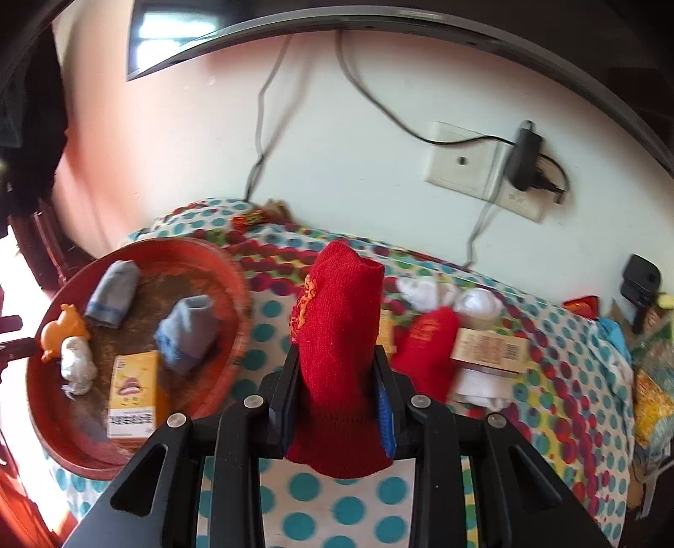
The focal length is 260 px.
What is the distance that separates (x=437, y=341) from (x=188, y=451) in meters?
0.198

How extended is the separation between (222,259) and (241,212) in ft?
0.491

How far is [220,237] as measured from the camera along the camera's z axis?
0.359m

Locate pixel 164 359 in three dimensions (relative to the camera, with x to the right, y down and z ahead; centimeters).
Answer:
(-15.3, 6.5, 18.9)

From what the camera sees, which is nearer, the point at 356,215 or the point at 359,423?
the point at 359,423

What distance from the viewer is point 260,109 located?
31.9cm

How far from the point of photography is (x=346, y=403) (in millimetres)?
83

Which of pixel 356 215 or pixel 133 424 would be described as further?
pixel 356 215

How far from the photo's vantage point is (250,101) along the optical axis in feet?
1.030

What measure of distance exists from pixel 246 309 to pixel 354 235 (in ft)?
0.769

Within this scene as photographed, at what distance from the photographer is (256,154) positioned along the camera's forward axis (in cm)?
37.3

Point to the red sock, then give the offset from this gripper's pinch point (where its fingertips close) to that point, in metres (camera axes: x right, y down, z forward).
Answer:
[341,321], offset (0.001, -0.024, -0.035)

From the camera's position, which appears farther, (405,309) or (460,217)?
(460,217)

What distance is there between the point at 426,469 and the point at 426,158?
33.3 centimetres

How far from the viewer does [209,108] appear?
0.337m

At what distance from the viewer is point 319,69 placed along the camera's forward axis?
25.7 cm

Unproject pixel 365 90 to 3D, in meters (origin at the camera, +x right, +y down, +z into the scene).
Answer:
(0.038, -0.250, 0.261)

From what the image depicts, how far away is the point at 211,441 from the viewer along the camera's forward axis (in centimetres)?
6.0
